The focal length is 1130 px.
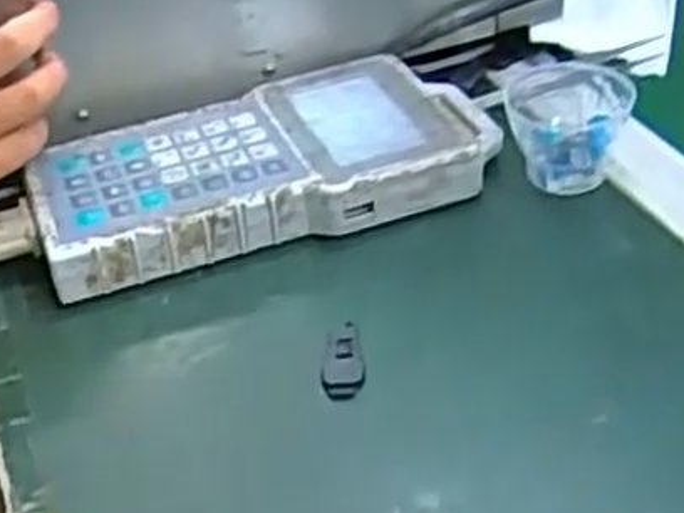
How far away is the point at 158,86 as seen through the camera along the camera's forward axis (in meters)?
0.574

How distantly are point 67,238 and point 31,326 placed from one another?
0.135ft

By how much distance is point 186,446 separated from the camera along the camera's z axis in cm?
42.0

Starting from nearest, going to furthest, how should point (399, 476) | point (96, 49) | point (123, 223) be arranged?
point (399, 476)
point (123, 223)
point (96, 49)

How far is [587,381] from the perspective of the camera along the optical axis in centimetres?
43.8

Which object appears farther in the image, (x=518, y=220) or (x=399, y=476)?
(x=518, y=220)

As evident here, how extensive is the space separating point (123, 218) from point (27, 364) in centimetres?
7.7

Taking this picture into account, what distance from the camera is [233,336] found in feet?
1.531

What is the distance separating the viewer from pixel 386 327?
466mm

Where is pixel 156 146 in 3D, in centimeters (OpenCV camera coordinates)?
(-8.8, -5.2, 53.3)

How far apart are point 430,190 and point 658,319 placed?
0.116 metres

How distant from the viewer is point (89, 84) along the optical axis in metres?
0.564

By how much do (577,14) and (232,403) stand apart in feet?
1.165

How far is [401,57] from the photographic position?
1.991 ft

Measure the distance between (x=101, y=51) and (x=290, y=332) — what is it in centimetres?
19.1

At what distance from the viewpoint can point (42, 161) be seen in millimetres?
535

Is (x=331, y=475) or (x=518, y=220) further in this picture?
(x=518, y=220)

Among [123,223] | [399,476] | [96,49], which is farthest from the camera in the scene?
[96,49]

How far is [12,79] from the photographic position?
0.494m

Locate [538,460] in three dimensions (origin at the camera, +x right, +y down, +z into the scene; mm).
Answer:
(69, 72, 412)

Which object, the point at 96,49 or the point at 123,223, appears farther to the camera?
the point at 96,49

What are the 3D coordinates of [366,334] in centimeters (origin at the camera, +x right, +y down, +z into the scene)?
(1.0, 3.2, 46.4)

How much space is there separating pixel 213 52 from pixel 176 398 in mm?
210
